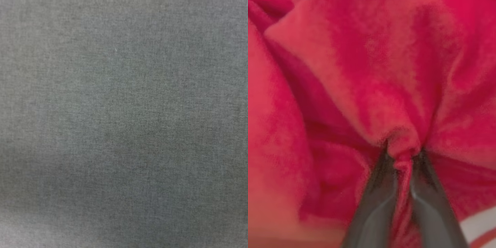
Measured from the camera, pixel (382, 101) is 97 mm away.
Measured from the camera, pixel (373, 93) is 97 mm away.
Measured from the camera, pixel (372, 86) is 97 mm away.
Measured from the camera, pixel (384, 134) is 93 mm away.
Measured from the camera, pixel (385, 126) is 93 mm away.
